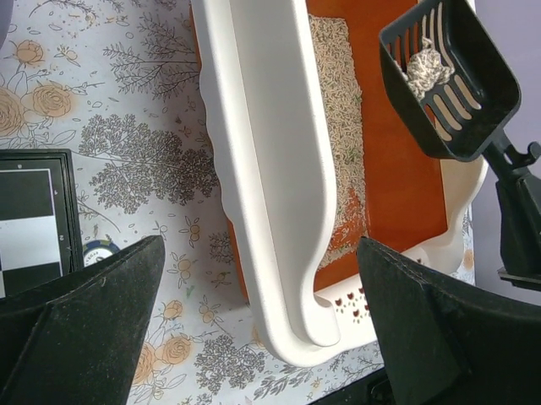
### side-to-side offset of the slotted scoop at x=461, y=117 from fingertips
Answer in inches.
Close to 6.2 in right.

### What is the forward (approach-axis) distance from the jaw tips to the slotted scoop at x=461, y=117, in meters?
Still 0.140 m.

